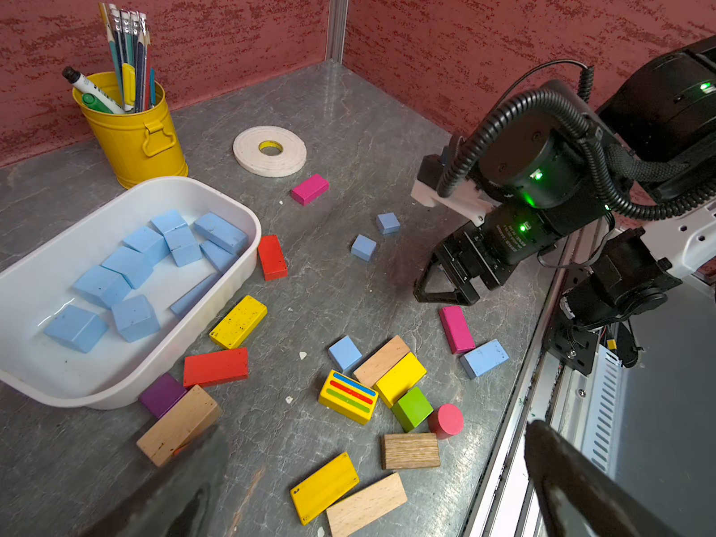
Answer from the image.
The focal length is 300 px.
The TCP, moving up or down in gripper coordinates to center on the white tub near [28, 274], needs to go 1.9 inches down.
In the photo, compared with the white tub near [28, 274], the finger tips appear lower.
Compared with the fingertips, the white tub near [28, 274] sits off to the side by 13.1 inches left.
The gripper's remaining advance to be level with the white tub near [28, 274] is 7.6 inches.
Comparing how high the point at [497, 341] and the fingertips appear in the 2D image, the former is higher.
